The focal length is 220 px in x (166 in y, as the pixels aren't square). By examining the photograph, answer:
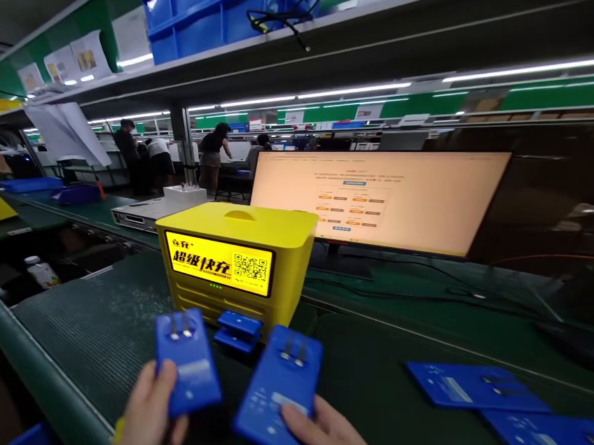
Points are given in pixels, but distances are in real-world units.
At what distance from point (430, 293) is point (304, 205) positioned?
40.6cm

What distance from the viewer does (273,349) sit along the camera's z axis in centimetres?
27.5

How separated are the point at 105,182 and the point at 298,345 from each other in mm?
5006

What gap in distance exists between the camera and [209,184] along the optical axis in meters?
3.636

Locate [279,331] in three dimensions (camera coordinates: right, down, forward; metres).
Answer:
(-0.024, 0.201, 0.307)

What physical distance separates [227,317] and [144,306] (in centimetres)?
24.0

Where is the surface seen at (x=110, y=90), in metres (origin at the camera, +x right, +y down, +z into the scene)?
(-0.624, -0.608, 0.641)

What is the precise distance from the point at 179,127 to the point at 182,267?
0.894 meters

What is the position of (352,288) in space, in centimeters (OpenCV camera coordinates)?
(12.7, 21.5, 59.4)

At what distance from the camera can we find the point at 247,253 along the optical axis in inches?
11.53

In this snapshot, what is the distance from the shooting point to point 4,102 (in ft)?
3.000

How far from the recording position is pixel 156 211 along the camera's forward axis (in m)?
0.820

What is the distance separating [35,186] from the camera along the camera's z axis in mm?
1401

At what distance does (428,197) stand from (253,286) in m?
0.527

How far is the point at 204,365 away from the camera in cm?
24.0

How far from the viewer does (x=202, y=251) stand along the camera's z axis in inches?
12.32

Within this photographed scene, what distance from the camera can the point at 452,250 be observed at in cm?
67.0
